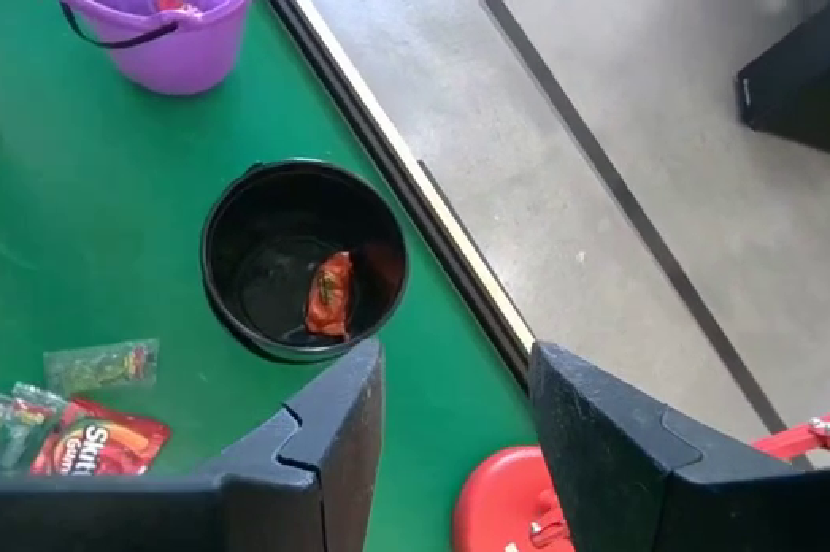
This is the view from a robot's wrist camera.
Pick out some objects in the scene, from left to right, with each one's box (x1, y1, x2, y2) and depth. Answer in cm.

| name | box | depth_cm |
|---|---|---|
| red candy packet | [30, 398, 170, 476] | 38.5 |
| clear plastic wrapper | [44, 339, 159, 395] | 40.4 |
| purple bucket | [60, 0, 251, 95] | 40.6 |
| black bucket | [202, 160, 408, 362] | 46.7 |
| red candy packet | [305, 251, 352, 339] | 46.4 |

